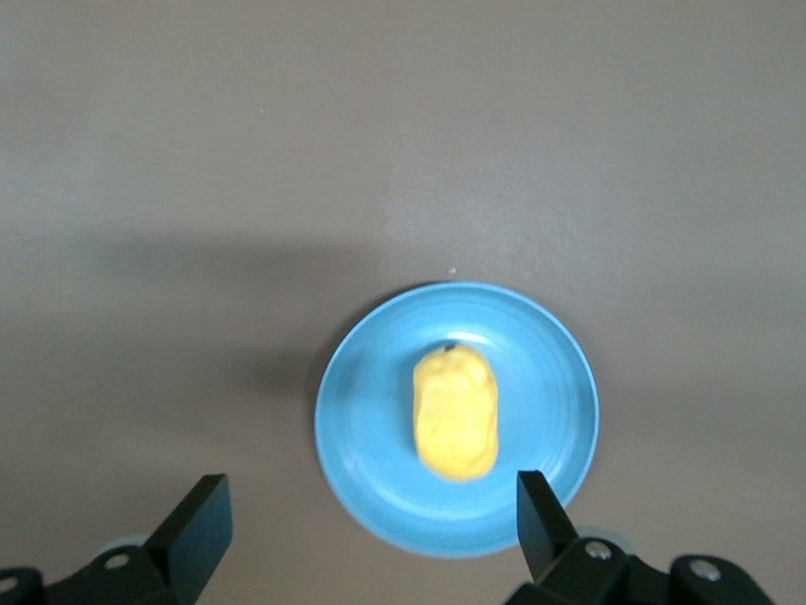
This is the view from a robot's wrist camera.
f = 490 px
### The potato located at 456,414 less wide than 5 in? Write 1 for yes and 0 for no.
1

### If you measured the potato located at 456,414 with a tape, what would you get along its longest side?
I make the potato located at 456,414 about 3 in.

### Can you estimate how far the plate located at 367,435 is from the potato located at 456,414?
Looks like 3 in.

